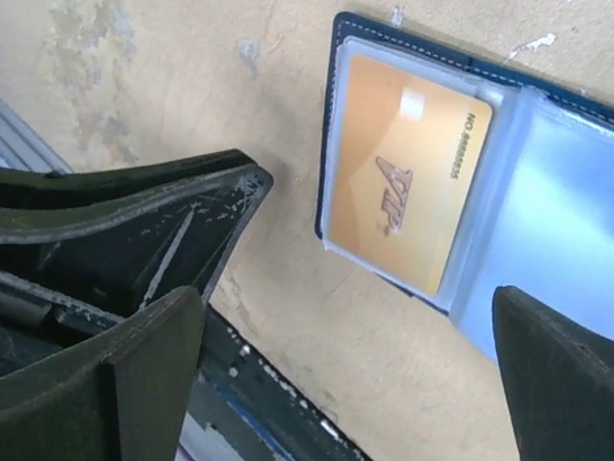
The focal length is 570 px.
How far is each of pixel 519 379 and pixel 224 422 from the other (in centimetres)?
33.1

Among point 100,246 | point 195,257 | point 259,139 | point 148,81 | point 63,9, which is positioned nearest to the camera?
point 100,246

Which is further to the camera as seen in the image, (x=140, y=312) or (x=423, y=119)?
(x=423, y=119)

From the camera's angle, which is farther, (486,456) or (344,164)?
(486,456)

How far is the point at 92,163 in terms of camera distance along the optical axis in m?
0.427

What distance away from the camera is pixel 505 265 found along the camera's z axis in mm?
189

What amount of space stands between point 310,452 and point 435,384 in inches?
5.24

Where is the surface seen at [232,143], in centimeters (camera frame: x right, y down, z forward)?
(-3.7, -4.4, 29.5)

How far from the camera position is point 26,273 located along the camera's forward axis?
0.665 ft

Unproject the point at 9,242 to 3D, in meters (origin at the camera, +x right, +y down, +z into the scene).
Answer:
(-0.097, 0.004, 0.193)

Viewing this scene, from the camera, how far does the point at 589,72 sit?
0.518 feet

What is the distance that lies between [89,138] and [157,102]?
10.8 centimetres

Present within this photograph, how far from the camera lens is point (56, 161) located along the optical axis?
47.4cm

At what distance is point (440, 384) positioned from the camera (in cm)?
25.2

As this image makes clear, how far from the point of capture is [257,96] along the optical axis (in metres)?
0.267

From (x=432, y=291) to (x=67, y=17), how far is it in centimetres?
29.3

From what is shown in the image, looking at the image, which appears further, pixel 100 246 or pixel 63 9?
pixel 63 9

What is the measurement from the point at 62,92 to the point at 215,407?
0.826 ft

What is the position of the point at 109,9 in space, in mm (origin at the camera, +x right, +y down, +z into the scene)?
(-111, -124, 331)

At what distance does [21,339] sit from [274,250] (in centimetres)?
13.3

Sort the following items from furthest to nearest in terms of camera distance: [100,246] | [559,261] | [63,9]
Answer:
[63,9], [100,246], [559,261]

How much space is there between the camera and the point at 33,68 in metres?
0.437

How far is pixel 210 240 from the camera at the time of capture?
0.239m
